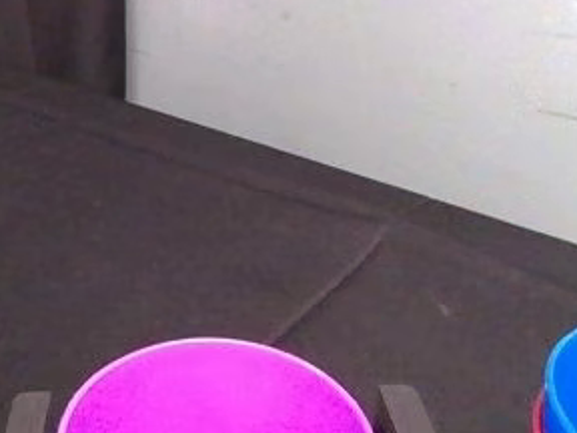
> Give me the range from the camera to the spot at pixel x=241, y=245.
38.2 cm
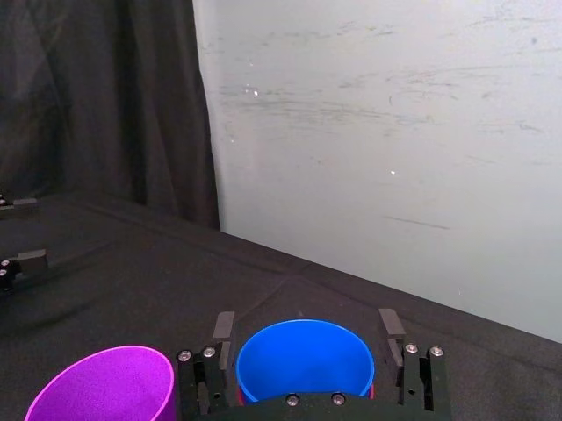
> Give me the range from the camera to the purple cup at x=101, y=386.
19.0 cm
